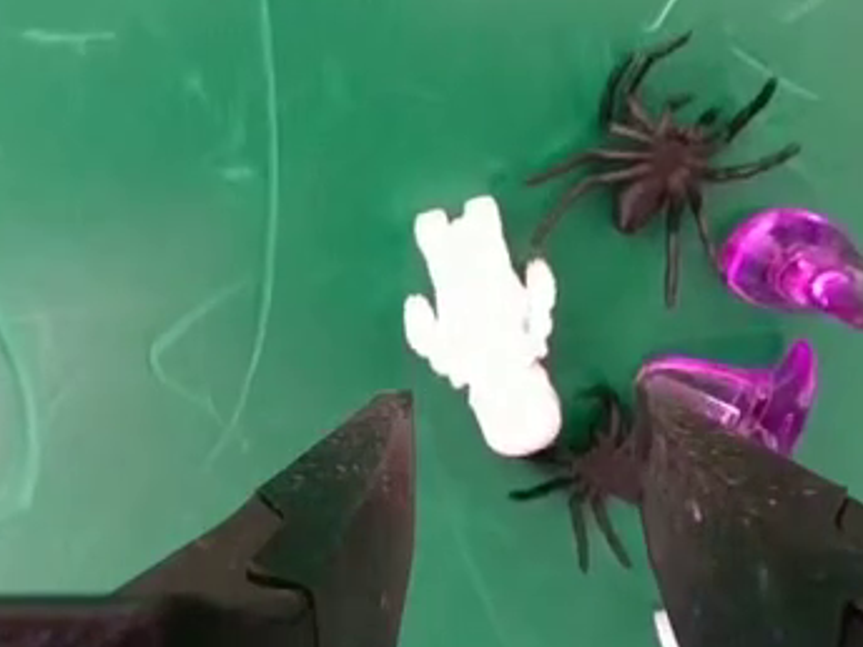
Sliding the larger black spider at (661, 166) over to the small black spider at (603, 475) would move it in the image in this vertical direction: down.
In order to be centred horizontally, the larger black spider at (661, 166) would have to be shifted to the left.
